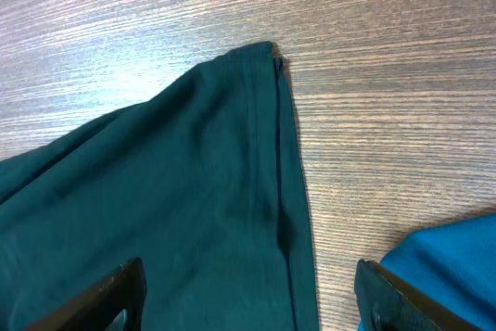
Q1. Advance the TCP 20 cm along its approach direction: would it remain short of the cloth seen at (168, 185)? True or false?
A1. False

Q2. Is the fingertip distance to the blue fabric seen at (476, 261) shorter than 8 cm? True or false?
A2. False

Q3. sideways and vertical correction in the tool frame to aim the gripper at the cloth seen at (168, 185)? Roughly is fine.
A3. 6 cm left, 3 cm down

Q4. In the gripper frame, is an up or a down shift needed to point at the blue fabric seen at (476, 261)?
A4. Down

